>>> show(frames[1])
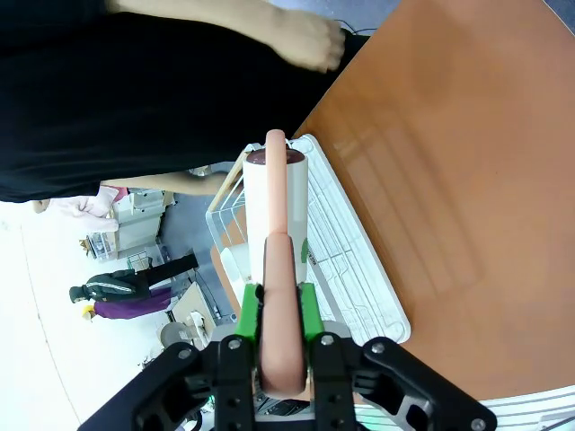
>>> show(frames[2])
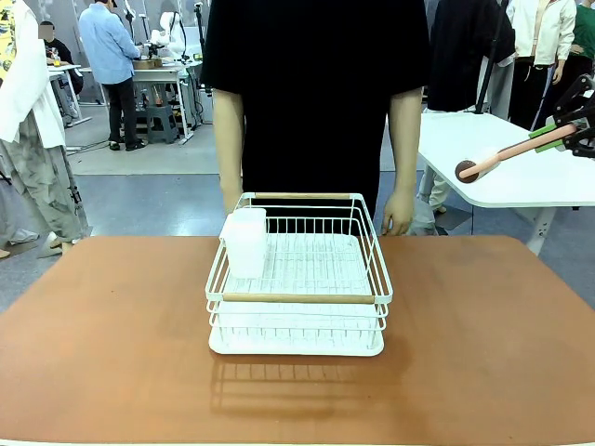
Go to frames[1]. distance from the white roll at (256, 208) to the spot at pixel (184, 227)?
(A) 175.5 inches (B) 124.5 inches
A
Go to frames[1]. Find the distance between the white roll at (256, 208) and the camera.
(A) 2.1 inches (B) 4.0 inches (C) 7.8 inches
C
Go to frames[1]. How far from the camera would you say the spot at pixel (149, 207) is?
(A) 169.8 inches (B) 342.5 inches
A
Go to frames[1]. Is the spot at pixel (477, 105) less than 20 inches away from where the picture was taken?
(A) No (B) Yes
B
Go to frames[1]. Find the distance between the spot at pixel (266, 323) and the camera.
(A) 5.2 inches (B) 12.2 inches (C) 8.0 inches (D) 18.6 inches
A
